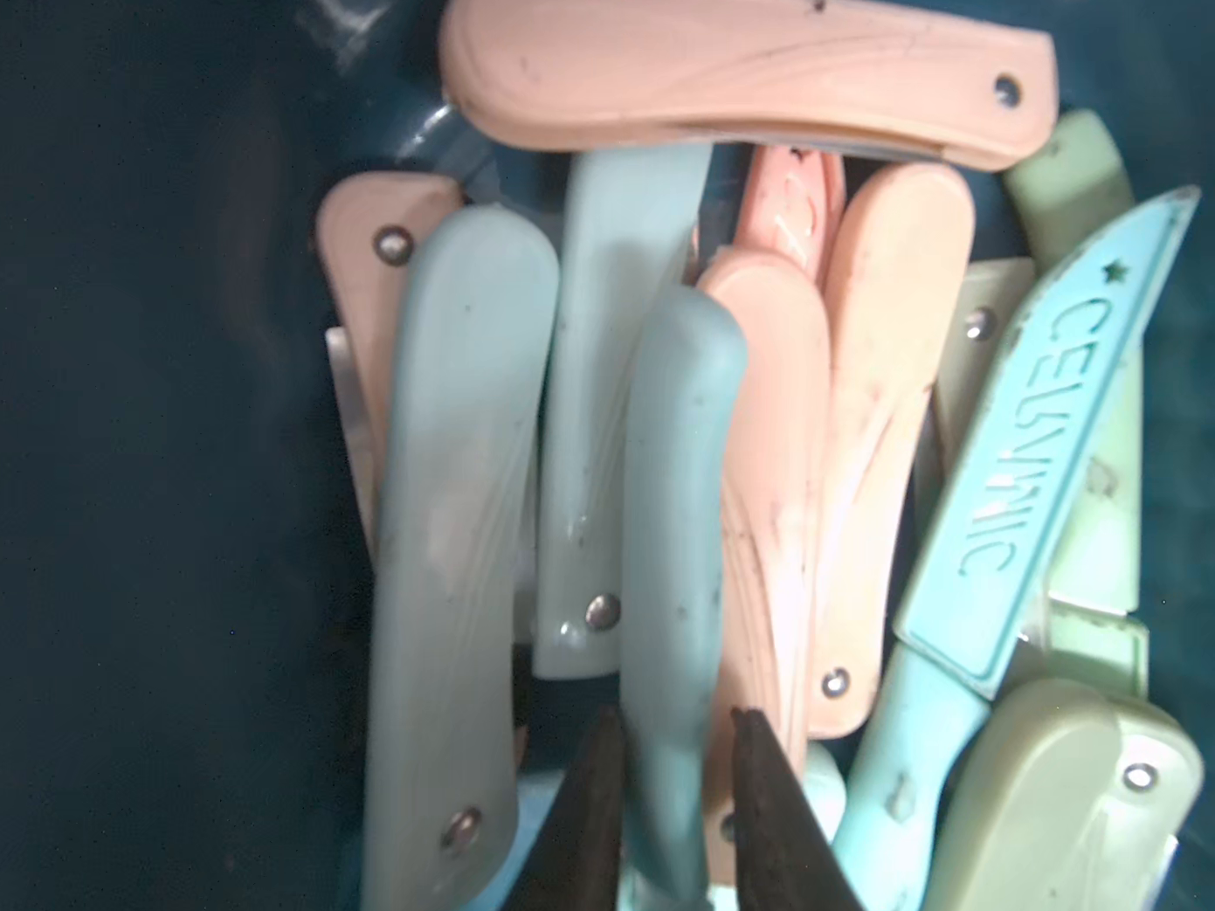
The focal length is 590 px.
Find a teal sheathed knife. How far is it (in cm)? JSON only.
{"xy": [1004, 507], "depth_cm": 10.0}
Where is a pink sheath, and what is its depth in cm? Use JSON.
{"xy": [591, 51], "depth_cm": 8.2}
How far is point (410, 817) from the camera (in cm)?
8.6
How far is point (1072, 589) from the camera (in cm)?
10.9
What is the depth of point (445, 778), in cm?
8.8
